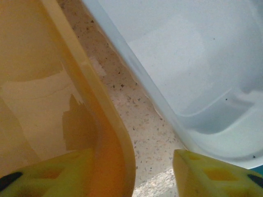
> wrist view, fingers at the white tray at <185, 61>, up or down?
up
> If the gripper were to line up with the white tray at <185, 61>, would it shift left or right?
right
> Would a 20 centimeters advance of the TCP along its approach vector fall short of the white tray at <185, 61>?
no
